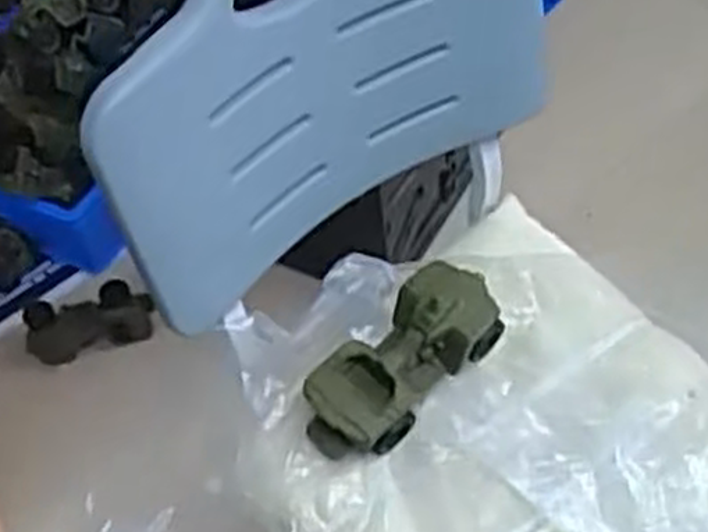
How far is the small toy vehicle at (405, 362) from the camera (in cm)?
88.6
